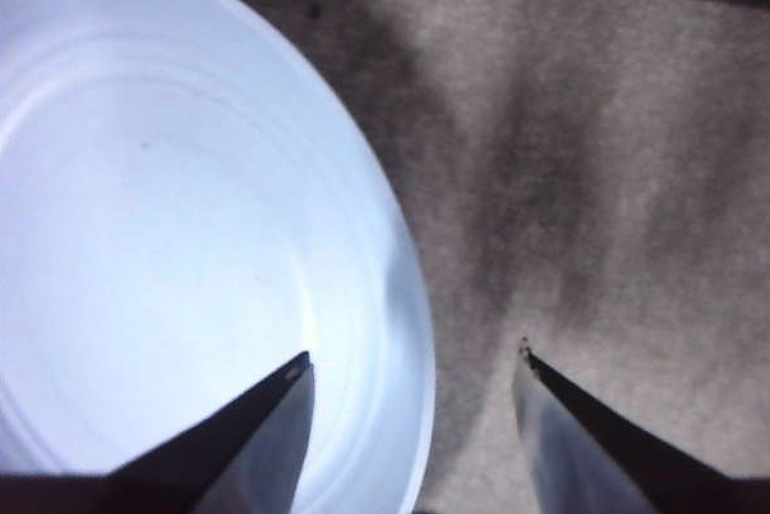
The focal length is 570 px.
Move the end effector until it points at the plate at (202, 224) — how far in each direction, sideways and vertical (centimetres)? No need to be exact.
6 centimeters to the left, then 2 centimeters up.

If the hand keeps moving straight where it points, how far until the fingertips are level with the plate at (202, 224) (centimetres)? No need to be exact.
About 6 centimeters.

